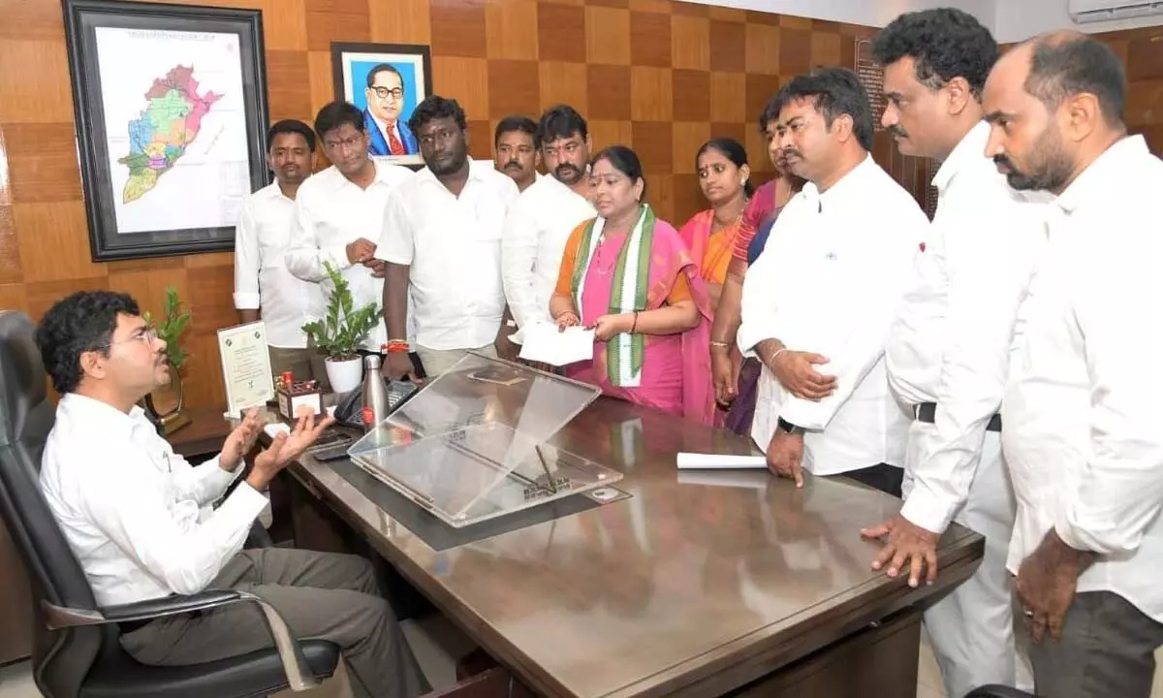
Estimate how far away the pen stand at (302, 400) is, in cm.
269.9
